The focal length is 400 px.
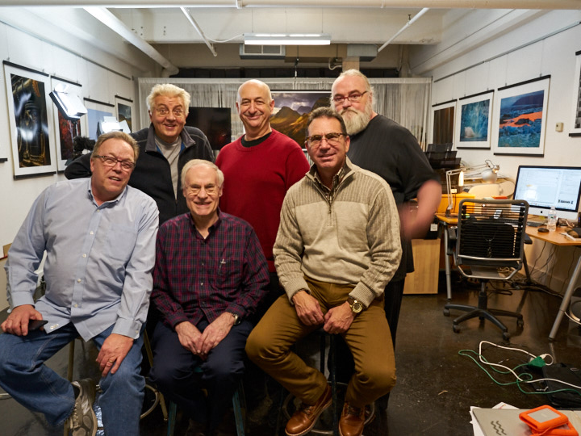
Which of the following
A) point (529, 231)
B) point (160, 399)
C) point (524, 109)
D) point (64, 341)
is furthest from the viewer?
point (524, 109)

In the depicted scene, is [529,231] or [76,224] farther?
[529,231]

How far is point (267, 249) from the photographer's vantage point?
86.8 inches

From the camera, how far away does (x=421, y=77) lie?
8.03 metres

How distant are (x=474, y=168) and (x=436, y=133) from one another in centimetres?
291

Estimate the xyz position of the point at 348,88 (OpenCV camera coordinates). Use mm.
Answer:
(296, -663, 2064)

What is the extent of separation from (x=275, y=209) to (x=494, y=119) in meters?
4.40

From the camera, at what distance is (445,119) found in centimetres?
715

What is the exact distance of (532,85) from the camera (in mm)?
4544

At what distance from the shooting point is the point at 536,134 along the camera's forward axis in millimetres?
4478

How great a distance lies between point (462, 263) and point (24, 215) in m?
4.29

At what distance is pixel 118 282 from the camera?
6.04 ft

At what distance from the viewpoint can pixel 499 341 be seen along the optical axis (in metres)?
3.09

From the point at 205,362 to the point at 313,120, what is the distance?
1177 millimetres

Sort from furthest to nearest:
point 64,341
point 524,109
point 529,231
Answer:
point 524,109
point 529,231
point 64,341

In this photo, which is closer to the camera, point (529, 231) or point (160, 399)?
point (160, 399)

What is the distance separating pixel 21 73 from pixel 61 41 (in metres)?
1.02

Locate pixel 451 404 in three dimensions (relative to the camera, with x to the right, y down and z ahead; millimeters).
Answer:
(925, 1068, 2311)

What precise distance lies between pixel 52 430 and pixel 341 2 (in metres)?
4.32

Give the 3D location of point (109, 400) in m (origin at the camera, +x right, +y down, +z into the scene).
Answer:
(-0.72, 0.73, 1.61)

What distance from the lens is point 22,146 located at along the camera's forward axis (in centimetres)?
412

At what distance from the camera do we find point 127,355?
1.70 m

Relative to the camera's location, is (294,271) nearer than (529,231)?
Yes
